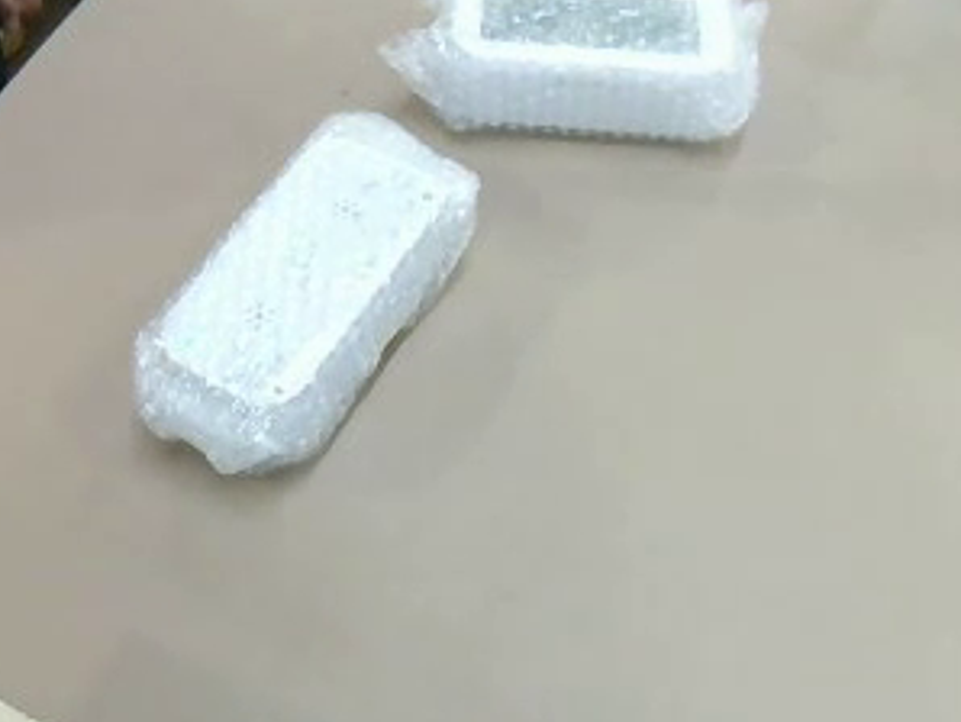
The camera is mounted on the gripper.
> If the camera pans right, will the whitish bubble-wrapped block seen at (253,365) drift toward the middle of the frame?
no
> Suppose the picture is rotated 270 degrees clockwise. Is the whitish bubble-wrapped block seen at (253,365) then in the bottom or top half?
bottom
